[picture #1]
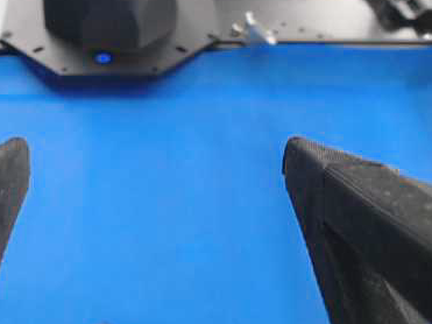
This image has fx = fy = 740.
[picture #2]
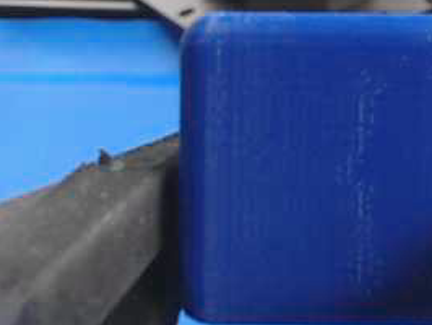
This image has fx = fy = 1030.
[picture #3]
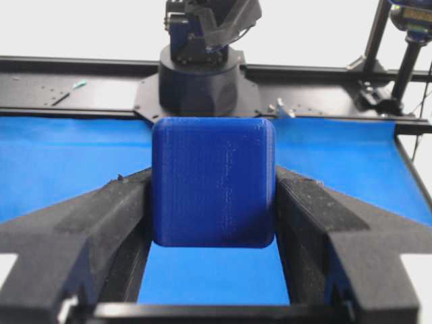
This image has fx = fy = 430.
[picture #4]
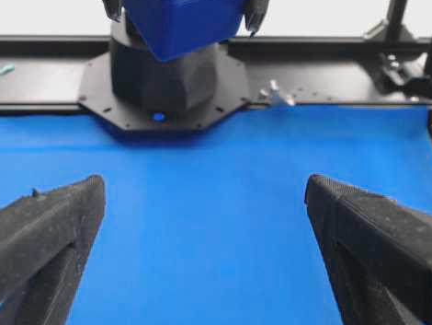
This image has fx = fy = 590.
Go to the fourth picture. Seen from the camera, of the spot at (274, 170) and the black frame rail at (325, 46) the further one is the black frame rail at (325, 46).
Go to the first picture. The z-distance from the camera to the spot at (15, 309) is 475 millimetres.
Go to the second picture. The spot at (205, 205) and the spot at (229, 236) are 5 millimetres apart.
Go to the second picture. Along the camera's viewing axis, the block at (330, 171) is 134 millimetres out.
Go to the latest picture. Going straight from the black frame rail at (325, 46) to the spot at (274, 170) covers 267 millimetres.
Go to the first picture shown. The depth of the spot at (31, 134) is 590 millimetres.
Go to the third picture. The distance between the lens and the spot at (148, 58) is 798 millimetres.
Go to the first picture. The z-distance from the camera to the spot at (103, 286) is 495 millimetres.
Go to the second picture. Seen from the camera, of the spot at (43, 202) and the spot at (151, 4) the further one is the spot at (151, 4).
